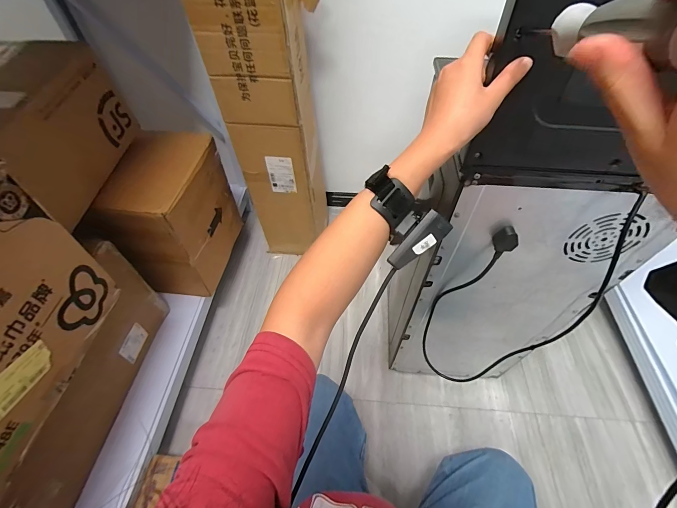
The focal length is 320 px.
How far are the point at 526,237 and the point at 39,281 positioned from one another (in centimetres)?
71.3

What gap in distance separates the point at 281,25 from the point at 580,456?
1.243 meters

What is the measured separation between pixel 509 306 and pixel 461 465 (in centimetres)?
33.4

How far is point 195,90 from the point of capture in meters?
1.033

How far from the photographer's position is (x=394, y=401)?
3.034 ft

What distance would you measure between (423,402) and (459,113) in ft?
2.781

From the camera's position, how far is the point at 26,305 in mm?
441

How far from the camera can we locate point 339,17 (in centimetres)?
92.8

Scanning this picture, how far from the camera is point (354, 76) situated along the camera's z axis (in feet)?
3.379

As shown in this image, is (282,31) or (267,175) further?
(267,175)

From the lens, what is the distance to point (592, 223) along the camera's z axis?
44.4 centimetres

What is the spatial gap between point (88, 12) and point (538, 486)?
1732 mm

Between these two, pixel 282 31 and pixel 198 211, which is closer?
pixel 282 31

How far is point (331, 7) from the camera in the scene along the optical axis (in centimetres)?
91.3

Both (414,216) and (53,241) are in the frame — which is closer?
(414,216)

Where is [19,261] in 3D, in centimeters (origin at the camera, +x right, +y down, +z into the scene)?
(-43.4, 1.0, 43.5)

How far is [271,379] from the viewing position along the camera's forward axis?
25.0 cm

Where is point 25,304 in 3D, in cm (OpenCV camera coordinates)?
(-43.0, 6.9, 43.9)

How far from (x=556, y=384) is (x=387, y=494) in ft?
1.936

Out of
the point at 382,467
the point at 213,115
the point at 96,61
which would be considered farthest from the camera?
the point at 213,115

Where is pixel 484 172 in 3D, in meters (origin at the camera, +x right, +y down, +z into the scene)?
(0.174, -0.097, 0.383)

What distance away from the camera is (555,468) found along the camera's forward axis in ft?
2.696

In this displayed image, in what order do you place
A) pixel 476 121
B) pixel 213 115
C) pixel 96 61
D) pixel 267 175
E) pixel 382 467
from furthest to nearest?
pixel 213 115 → pixel 267 175 → pixel 382 467 → pixel 96 61 → pixel 476 121
